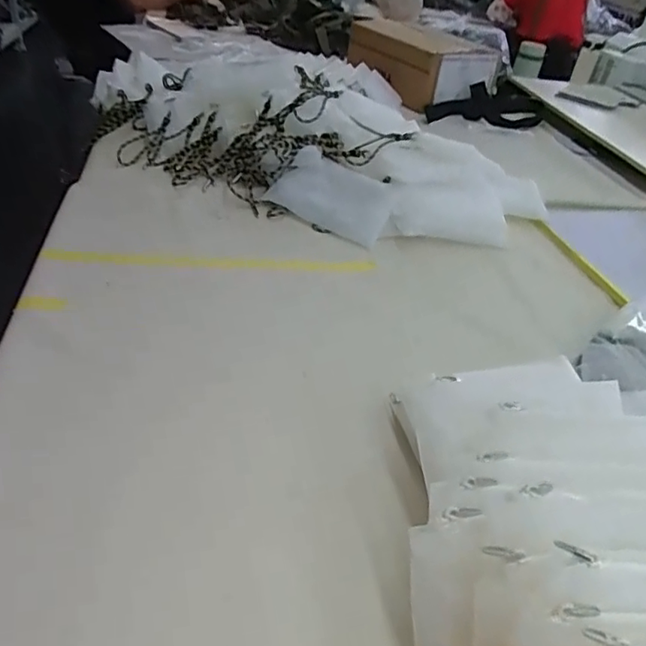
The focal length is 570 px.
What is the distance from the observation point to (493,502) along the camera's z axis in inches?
16.86

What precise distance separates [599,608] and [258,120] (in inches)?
33.36

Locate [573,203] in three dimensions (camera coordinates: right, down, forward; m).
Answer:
(0.476, -0.228, 1.086)

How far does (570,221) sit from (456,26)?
983 mm

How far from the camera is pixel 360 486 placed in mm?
494

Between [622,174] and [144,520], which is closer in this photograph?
[144,520]

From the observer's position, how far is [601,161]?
133.2 centimetres

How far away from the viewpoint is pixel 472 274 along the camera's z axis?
0.898 metres

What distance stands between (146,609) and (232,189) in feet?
2.124

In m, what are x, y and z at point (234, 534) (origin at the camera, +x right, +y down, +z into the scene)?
(-0.076, 0.181, 0.493)

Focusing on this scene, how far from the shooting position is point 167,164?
3.188 ft

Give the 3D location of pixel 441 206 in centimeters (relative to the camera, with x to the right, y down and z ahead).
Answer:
(19.2, -18.8, 92.5)

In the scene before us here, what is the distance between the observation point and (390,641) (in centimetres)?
43.5

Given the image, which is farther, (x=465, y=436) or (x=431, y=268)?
(x=431, y=268)

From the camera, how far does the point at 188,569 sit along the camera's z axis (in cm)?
47.8

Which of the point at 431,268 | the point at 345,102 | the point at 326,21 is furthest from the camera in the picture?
the point at 326,21

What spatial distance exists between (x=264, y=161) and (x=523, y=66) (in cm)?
142.1

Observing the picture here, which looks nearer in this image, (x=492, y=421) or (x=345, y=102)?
(x=492, y=421)

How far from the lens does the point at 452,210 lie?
3.043 feet

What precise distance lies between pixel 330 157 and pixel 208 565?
683 mm

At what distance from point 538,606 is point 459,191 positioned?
70.6 centimetres

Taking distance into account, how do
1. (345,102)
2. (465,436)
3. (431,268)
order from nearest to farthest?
1. (465,436)
2. (431,268)
3. (345,102)

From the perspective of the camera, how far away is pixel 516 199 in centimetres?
103.1
